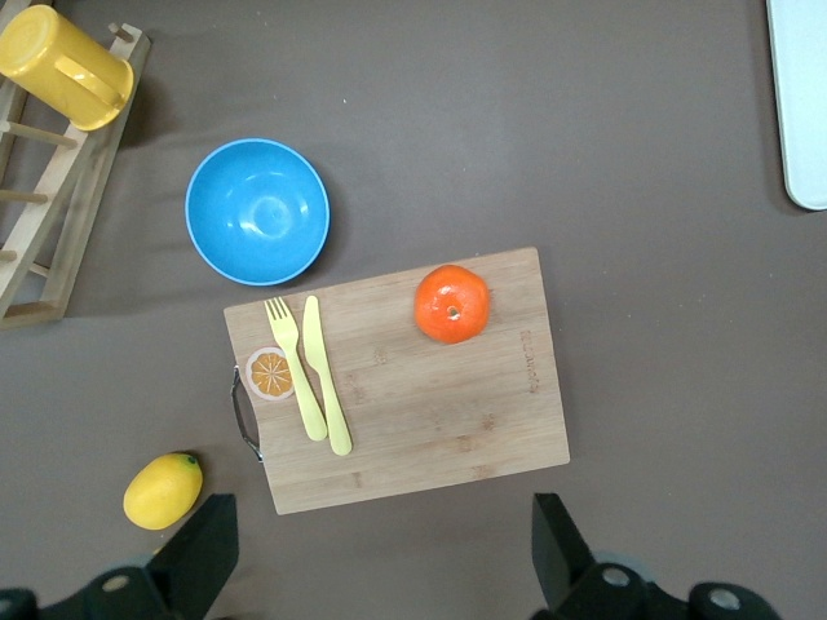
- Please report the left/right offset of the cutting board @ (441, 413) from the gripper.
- Right 3.5cm.
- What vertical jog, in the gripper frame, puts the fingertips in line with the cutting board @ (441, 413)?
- Down 7.5cm.
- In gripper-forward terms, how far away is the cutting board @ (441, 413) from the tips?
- About 36.4cm.
